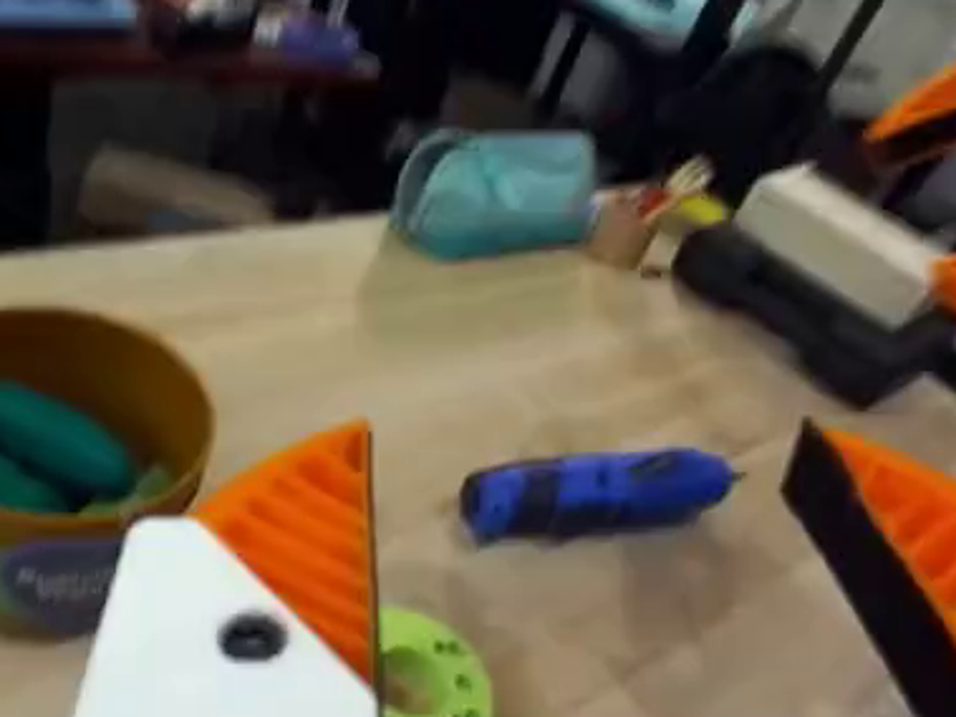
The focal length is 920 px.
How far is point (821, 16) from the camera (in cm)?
188.6
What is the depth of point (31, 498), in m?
0.410
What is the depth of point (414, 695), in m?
0.450
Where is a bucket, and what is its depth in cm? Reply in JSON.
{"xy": [46, 463], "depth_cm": 41.4}
